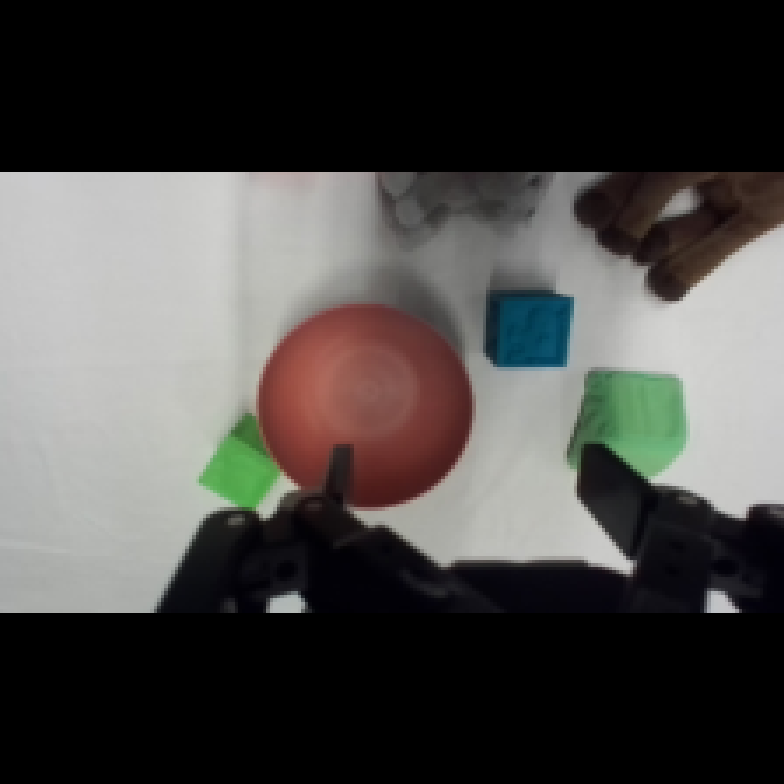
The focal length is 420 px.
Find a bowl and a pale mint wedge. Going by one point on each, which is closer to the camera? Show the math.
Bowl: pixel (365, 404), depth ≈ 40.6 cm
Pale mint wedge: pixel (635, 418), depth ≈ 36.4 cm
Depths: 36.4 < 40.6
Closer to the camera: pale mint wedge
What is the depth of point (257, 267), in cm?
37.1
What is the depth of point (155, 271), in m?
0.373
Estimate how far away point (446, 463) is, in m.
0.366
